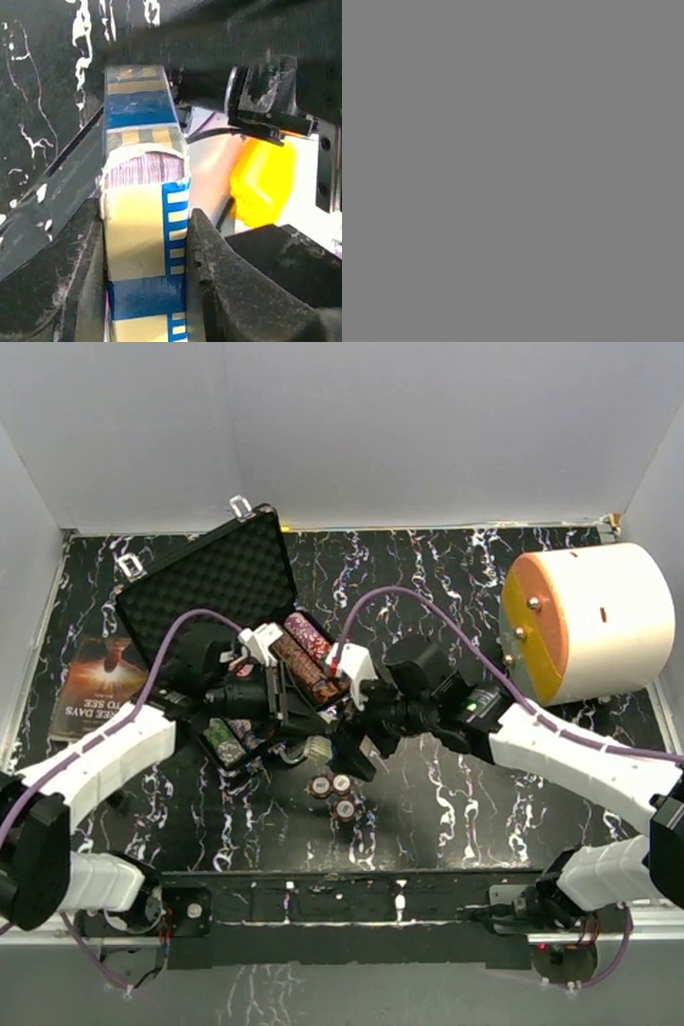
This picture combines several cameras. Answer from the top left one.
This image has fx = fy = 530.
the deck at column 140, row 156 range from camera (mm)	126
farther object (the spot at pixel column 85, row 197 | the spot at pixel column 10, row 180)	spot at pixel column 85, row 197
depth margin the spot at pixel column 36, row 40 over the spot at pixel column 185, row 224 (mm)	196
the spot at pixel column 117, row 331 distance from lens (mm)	132
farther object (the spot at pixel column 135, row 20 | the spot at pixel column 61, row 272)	spot at pixel column 135, row 20
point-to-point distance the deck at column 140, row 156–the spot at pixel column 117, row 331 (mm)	44
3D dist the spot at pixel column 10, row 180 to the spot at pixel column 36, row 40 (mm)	91
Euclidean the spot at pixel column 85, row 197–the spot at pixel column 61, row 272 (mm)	358
